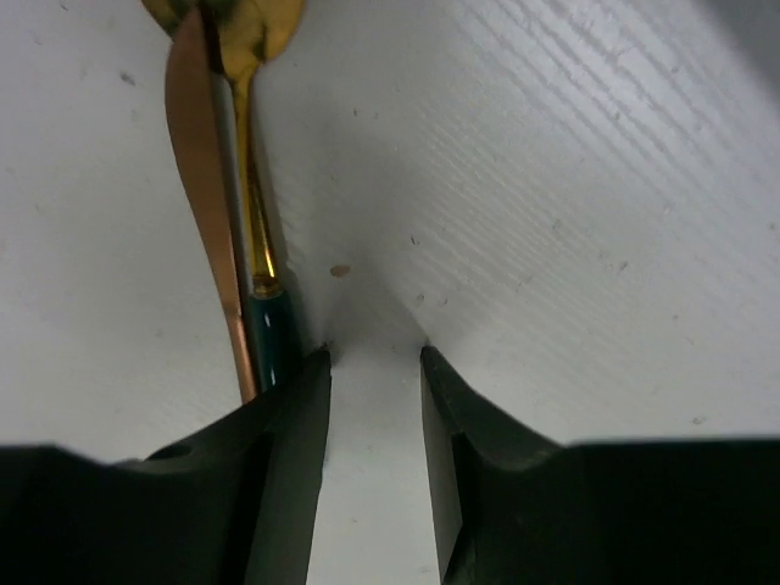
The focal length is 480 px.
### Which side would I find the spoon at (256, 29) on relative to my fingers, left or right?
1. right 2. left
2. left

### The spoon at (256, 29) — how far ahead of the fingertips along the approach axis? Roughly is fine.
33mm

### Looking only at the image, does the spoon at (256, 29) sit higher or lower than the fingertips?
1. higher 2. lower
1. higher

